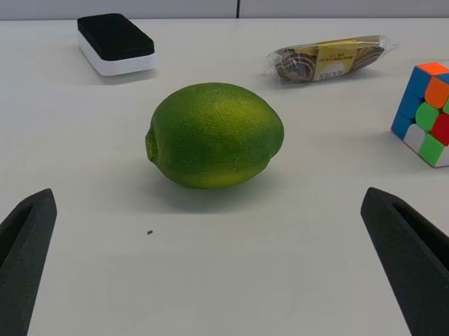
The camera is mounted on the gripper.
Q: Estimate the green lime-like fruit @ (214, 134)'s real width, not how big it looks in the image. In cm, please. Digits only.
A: 8.6
